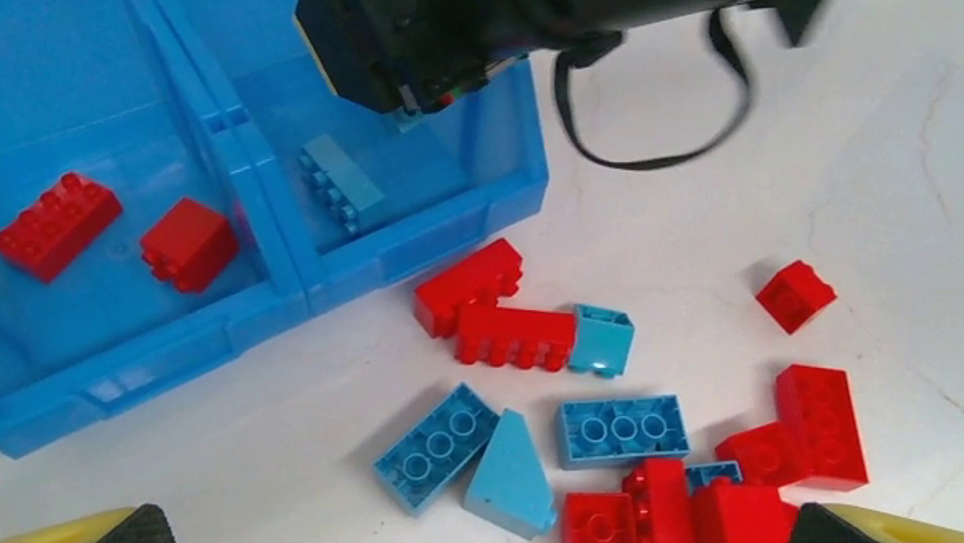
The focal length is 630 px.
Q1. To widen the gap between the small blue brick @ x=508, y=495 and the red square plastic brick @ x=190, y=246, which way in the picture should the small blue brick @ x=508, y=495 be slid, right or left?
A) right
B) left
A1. A) right

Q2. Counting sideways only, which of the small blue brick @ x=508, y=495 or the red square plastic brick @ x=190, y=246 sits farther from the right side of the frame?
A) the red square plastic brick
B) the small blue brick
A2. A) the red square plastic brick

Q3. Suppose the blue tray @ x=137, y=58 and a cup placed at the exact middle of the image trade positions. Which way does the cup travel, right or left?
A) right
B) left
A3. B) left

